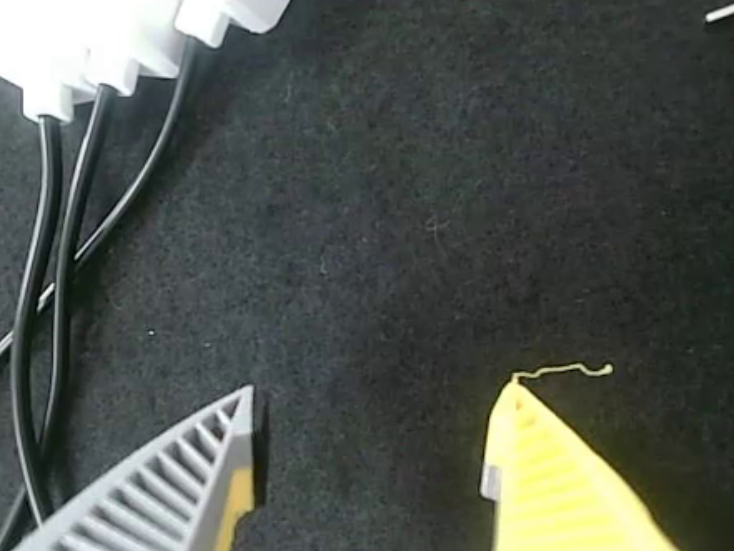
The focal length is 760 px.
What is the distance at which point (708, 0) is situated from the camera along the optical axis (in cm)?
15.9

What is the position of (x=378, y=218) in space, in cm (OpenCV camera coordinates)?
(0.2, -1.2, 16.4)

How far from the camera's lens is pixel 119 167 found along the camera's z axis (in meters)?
0.180

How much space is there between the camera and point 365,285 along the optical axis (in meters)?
0.162

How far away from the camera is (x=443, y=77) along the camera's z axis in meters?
0.167

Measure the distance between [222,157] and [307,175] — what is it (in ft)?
0.071

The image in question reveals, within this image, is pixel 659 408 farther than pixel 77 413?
No

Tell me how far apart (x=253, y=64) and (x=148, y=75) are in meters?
0.027

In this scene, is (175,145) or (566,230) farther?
(175,145)

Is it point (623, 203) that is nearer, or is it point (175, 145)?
point (623, 203)

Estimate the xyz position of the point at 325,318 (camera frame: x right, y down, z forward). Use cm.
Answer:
(-0.9, 0.9, 16.2)

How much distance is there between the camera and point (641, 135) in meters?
0.156

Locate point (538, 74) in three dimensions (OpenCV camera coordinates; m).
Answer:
(0.035, -0.042, 0.163)

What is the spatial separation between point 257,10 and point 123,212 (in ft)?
0.182

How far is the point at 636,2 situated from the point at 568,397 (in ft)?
0.267

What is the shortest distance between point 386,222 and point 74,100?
0.082m

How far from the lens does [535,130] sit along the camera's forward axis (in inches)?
6.33

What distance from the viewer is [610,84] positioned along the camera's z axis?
15.9 centimetres

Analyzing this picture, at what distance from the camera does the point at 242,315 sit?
16.7 cm

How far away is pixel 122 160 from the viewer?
0.180 metres

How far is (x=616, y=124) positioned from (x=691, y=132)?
0.54 inches
